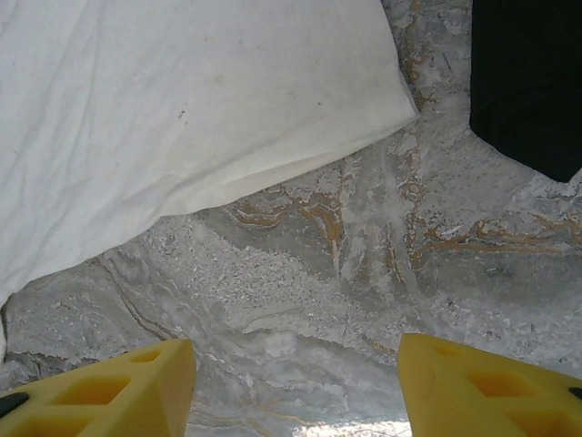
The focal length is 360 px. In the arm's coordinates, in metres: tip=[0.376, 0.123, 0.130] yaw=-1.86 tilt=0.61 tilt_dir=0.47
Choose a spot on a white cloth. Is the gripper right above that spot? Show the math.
White cloth: pixel (148, 109)
Spot straight below the gripper: (385, 279)
Error right in the image ≈ -0.167 m
Error up in the image ≈ 0.117 m
Image right, in the arm's axes = (cos(yaw), sin(yaw)) = (cos(-1.86), sin(-1.86)) = (-0.285, -0.958)
Image up, in the arm's axes = (-sin(yaw), cos(yaw)) = (0.958, -0.285)
Move = error right × image right + error up × image up = -0.167 × (-0.285, -0.958) + 0.117 × (0.958, -0.285) = (0.160, 0.127) m
Target = tip + move = (0.376, 0.123) + (0.160, 0.127) = (0.536, 0.250) m
Length of the move = √(0.160² + 0.127²) = 0.204 m
Lined up (within 0.02 m)? 0.204 ≥ 0.02, so no
